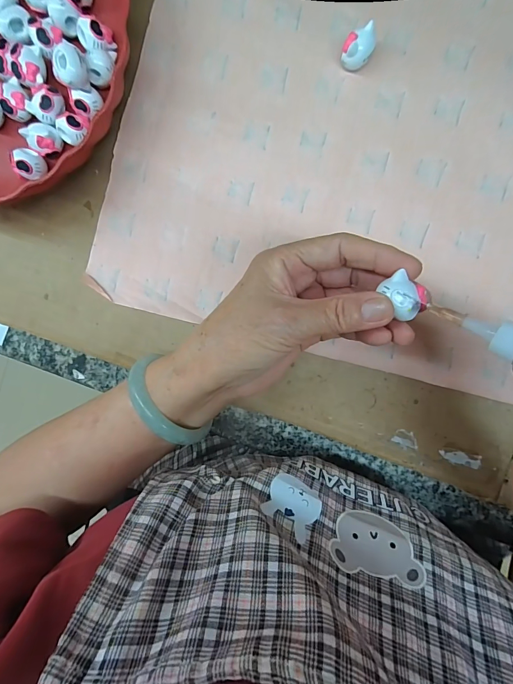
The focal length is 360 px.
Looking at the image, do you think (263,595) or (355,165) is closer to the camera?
(263,595)

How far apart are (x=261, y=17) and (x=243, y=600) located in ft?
1.221

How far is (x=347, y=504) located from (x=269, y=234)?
198mm

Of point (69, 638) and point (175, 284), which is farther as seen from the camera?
point (175, 284)

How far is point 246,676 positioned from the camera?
0.377 feet

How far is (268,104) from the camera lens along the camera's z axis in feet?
0.891

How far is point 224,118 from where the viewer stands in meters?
0.274

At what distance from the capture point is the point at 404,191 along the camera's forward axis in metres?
0.268

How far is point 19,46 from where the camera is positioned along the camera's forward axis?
26.1 centimetres

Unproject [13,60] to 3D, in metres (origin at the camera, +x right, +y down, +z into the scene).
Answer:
(-0.176, -0.204, 0.260)

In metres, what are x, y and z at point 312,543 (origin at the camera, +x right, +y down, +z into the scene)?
(0.030, 0.108, 0.189)

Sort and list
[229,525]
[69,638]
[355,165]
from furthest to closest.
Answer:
[355,165]
[229,525]
[69,638]

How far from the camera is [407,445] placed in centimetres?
27.7

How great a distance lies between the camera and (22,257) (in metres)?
0.292

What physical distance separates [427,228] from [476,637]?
249mm

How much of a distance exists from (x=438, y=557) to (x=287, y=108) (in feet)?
1.040

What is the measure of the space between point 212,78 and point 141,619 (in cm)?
34.2

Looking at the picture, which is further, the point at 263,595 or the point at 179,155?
the point at 179,155

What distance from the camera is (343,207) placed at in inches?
10.70

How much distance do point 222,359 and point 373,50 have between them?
0.251 m

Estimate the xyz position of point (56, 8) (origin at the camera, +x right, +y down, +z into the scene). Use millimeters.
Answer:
(-144, -240, 257)

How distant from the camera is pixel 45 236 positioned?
292 mm

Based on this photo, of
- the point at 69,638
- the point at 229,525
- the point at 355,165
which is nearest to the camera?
the point at 69,638
